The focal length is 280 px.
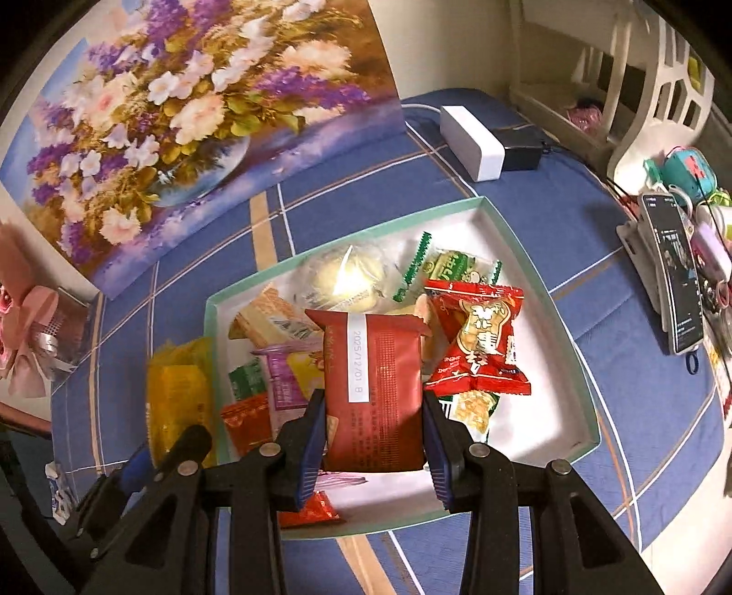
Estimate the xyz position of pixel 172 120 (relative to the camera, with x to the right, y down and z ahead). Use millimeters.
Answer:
(-240, -245, 209)

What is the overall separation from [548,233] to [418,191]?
14.6 centimetres

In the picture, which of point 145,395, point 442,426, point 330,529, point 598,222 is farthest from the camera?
point 145,395

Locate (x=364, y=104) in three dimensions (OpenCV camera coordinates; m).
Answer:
(-0.007, -0.277, 0.280)

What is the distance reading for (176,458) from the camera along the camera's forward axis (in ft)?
0.35

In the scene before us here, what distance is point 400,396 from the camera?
0.11m

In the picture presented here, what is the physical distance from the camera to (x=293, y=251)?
0.940ft

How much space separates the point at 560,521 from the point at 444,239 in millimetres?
243

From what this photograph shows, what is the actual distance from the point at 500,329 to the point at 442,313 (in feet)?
0.14

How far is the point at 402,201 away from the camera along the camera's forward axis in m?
0.28

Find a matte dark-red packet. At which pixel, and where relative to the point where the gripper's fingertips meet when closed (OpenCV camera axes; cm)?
(373, 389), offset (0.0, -1.0, -2.0)

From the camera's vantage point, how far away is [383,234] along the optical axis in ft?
0.81

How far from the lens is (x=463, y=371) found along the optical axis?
0.537ft

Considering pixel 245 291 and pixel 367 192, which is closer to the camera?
pixel 245 291

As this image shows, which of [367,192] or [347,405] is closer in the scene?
[347,405]

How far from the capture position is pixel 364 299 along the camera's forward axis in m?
0.21

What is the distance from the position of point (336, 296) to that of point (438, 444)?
140mm

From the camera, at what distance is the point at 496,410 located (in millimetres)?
190

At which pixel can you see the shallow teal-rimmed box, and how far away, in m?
[540, 292], 0.193 m
